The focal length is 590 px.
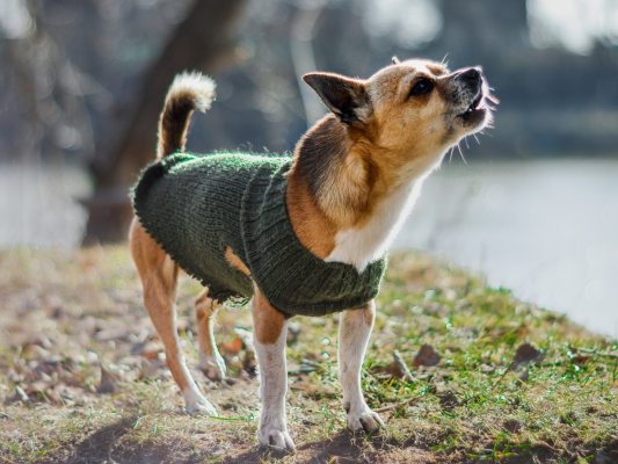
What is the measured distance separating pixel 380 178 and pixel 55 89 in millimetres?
8593

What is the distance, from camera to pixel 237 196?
2.69 metres

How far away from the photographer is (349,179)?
2.45 metres

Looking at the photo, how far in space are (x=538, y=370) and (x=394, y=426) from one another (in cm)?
87

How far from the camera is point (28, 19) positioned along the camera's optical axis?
7447 mm

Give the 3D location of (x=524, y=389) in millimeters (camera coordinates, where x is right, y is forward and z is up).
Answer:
(1011, 2783, -736)

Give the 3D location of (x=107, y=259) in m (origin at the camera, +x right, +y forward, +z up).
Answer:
(-2.22, 6.48, -0.30)

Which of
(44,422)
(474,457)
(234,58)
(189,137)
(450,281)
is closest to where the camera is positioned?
(474,457)

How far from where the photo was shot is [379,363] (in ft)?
10.7

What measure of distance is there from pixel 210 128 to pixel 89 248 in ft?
13.3

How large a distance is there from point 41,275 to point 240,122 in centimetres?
984

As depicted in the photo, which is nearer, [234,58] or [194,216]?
[194,216]

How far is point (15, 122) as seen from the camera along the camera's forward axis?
1130cm

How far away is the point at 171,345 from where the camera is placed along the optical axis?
321 centimetres

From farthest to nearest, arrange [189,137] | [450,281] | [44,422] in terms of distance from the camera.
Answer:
[189,137]
[450,281]
[44,422]

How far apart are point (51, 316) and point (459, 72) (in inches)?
155

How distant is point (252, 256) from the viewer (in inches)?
99.0

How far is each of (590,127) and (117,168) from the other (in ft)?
52.9

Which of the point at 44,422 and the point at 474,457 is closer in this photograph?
the point at 474,457

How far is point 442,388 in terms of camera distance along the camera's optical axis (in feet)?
9.47

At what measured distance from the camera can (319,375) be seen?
3274mm

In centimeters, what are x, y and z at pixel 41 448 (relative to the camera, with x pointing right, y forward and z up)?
(-117, 256, -94)

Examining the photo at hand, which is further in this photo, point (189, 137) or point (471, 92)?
point (189, 137)
